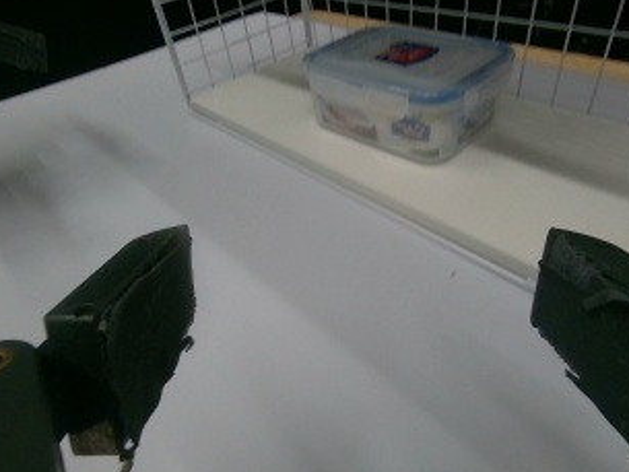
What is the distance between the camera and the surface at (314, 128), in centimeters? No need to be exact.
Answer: 34 cm
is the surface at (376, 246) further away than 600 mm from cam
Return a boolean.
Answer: false
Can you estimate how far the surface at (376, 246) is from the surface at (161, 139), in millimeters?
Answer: 233 mm
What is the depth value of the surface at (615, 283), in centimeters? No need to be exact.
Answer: 7 cm
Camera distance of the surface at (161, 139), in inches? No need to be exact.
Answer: 15 in
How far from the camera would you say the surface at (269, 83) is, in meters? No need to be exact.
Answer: 0.41 m
